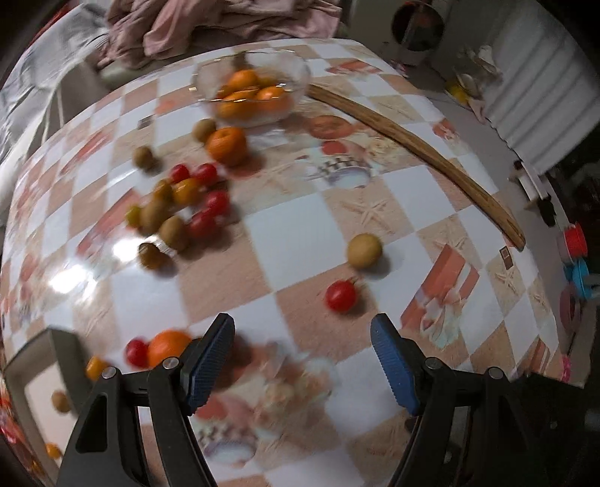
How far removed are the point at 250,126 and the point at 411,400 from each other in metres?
0.23

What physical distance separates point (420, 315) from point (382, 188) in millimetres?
115

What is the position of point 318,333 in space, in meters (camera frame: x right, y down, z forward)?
(0.011, 0.053, 0.151)

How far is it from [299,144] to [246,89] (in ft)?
0.29

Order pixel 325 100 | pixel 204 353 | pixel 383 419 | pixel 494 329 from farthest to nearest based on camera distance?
pixel 325 100
pixel 494 329
pixel 383 419
pixel 204 353

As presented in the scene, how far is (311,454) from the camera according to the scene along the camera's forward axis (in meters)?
0.12

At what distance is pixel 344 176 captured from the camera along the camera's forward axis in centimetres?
19.5

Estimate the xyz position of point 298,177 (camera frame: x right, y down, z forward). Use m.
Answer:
(-0.003, -0.067, 0.190)

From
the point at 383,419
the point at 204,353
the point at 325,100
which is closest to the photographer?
the point at 204,353

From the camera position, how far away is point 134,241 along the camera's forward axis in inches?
6.24

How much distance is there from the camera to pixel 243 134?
0.17 m

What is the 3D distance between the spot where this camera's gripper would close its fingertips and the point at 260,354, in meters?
0.04

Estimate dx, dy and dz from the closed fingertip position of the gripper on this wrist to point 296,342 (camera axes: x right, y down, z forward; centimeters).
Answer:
(-0.4, 2.4, 1.7)

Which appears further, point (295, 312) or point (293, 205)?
point (293, 205)

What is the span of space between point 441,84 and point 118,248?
95.81 inches

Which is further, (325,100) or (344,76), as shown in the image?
(344,76)

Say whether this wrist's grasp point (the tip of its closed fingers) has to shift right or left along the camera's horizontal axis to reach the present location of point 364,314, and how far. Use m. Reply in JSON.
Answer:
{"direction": "right", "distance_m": 0.045}

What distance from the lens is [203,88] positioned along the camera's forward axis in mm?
180

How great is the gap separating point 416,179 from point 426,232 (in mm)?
59

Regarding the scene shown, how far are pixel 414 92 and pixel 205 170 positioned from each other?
0.33 meters

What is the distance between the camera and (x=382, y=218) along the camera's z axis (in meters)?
0.18

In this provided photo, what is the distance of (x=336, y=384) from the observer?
14.1 cm

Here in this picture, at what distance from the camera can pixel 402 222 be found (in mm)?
186

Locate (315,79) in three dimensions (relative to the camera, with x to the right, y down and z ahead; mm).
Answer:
(18, -242, 249)

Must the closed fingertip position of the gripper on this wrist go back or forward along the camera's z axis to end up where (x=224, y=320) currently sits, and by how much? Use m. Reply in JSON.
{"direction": "back", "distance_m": 0.026}

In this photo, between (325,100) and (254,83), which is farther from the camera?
(325,100)

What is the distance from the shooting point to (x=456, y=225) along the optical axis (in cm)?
19.2
